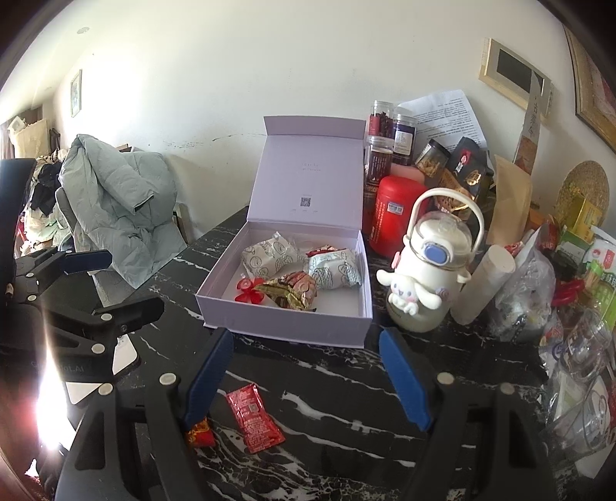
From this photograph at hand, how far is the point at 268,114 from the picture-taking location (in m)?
0.601

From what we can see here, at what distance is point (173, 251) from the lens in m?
0.852

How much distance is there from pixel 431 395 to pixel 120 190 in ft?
3.081

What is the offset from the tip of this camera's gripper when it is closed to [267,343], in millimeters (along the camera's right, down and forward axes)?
(-51, 65, 168)

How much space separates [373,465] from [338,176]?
1.583 ft

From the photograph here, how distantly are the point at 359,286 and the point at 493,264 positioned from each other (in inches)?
8.27

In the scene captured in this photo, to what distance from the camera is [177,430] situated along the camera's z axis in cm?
4.8

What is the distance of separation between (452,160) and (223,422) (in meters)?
0.593

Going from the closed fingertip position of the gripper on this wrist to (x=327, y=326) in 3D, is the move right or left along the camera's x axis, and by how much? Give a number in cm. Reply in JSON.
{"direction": "right", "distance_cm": 2.4}

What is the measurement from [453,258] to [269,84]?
2.211 ft

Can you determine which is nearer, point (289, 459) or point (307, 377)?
point (289, 459)

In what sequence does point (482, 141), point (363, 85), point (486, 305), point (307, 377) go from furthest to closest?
1. point (363, 85)
2. point (482, 141)
3. point (486, 305)
4. point (307, 377)

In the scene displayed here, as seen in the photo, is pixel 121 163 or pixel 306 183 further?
pixel 121 163

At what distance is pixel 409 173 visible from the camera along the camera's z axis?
1.493ft

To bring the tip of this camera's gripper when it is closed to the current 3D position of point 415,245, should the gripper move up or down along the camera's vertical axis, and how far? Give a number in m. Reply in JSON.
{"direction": "up", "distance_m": 0.062}

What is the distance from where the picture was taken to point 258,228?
0.462m

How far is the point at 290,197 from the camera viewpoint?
1.496 ft

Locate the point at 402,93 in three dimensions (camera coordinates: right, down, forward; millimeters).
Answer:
(244, -436, 442)

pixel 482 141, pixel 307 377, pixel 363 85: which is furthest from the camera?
pixel 363 85

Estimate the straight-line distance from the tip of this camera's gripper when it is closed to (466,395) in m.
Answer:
0.089

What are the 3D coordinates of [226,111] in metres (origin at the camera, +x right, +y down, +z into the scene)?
(-0.266, -0.517, 0.633)

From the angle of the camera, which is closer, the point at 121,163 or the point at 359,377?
the point at 359,377

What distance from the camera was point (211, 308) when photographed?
28.7cm

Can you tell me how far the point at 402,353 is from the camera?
90mm

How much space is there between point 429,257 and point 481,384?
205mm

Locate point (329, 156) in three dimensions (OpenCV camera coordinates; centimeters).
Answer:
(5.0, -23.7, 47.0)

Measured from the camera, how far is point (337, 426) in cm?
21.1
